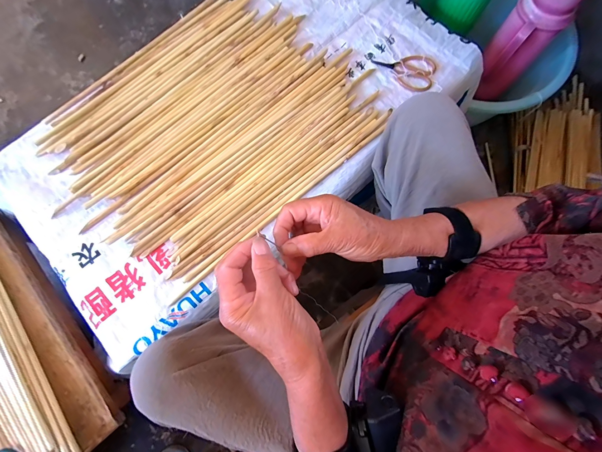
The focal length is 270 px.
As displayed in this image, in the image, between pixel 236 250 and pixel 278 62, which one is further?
pixel 278 62

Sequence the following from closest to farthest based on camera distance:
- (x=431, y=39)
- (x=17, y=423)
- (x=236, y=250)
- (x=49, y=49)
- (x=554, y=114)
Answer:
(x=236, y=250)
(x=17, y=423)
(x=431, y=39)
(x=554, y=114)
(x=49, y=49)

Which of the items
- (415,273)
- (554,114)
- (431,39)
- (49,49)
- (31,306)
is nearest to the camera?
(415,273)

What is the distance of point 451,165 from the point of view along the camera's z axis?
37.5cm

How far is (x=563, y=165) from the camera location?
0.669 metres

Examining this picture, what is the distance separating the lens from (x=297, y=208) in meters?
0.258

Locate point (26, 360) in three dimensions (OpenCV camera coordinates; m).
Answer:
(-0.434, 0.213, 0.428)

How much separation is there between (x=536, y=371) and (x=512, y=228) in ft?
0.473

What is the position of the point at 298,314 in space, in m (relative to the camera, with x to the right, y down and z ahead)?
(-0.002, 0.072, 0.220)

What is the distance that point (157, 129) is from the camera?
48.1cm

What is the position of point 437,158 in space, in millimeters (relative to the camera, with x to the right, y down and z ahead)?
(191, -95, 378)

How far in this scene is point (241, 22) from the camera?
53.6 cm

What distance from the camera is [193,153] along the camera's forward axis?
47.6 centimetres

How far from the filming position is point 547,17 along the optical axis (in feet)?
1.777

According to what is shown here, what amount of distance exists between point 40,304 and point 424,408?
61.7 centimetres

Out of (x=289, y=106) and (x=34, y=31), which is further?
(x=34, y=31)

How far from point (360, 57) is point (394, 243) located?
1.469 ft

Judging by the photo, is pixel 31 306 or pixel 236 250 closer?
pixel 236 250

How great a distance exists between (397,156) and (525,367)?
1.012ft

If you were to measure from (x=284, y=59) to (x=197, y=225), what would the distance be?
0.357 metres

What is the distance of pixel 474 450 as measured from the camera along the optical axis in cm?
18.0

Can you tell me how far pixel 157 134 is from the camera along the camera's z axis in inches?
18.89

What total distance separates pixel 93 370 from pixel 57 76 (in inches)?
34.96
